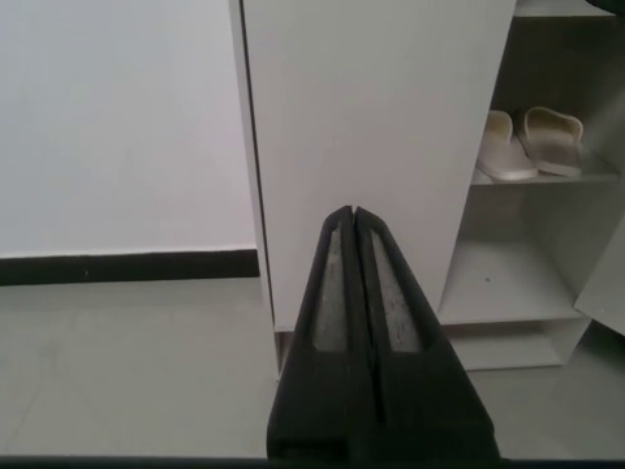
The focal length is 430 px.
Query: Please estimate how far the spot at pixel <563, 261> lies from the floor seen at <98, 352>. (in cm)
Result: From the spot at pixel <563, 261> to the floor seen at <98, 352> it is 78.6 centimeters.
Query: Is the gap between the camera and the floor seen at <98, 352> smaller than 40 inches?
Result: yes
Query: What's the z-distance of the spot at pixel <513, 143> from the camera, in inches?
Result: In camera coordinates, the spot at pixel <513, 143> has a depth of 23.0 inches.
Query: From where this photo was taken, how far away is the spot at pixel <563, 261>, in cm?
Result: The spot at pixel <563, 261> appears at a camera distance of 66.8 centimeters.
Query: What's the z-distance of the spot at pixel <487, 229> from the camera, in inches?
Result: The estimated depth of the spot at pixel <487, 229> from the camera is 30.2 inches.
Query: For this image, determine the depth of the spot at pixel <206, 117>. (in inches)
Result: The camera sees the spot at pixel <206, 117> at a depth of 26.3 inches.
